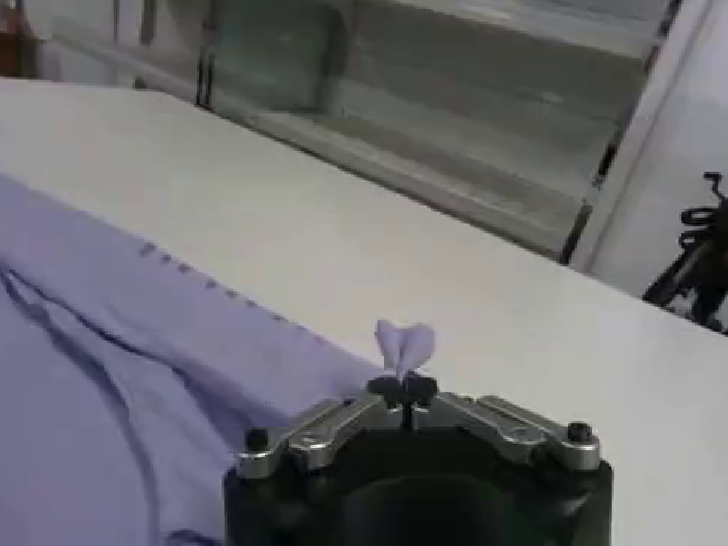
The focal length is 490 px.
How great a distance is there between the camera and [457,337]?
0.36 meters

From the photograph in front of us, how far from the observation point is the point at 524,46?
1.24 m

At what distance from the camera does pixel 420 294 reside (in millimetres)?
410

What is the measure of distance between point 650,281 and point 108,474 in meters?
1.28

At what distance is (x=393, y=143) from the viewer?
137.7 cm

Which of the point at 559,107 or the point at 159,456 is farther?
the point at 559,107

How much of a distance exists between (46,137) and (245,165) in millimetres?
213

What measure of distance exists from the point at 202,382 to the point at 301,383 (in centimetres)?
5.0

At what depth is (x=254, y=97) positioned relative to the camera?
1.36 m

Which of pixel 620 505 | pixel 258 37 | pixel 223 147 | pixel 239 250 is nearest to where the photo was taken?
pixel 620 505

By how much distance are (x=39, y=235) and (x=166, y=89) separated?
1.30 meters

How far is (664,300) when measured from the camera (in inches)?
35.61

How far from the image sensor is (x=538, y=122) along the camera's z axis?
4.110 ft

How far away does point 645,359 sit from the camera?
1.306 feet

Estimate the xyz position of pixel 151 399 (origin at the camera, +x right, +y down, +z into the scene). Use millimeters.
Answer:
(-99, 60, 234)

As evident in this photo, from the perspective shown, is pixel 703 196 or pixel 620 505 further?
pixel 703 196

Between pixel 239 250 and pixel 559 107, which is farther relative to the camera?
pixel 559 107

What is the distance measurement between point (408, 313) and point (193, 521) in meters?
0.22

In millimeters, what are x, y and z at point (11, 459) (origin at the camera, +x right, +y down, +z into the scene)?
(-135, 72, 193)

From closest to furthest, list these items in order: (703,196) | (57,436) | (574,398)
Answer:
(57,436) → (574,398) → (703,196)

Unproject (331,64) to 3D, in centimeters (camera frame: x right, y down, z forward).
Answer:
(-9.9, -64.4, 154.0)

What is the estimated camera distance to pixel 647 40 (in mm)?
798

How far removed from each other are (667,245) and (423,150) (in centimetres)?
67.3
